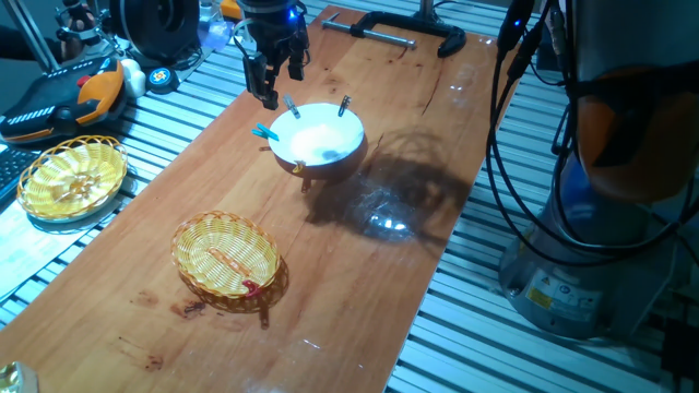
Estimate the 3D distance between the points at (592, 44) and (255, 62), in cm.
43.9
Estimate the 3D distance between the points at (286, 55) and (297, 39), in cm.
6.4
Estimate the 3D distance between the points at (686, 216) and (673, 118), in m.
0.109
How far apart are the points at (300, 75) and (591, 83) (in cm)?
49.2
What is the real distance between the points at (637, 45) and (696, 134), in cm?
9.7
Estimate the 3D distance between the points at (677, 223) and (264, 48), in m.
0.559
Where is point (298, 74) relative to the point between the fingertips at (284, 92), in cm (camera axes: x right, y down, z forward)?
2.2, -3.3, 1.8
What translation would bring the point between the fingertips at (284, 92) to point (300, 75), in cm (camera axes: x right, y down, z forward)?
2.5, -3.1, 1.7
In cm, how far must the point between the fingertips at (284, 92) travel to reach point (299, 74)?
4.4
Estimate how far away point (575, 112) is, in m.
0.513
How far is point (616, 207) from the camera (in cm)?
50.8
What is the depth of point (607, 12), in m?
0.446
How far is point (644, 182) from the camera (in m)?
0.475
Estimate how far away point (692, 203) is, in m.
0.482
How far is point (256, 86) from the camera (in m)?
0.751
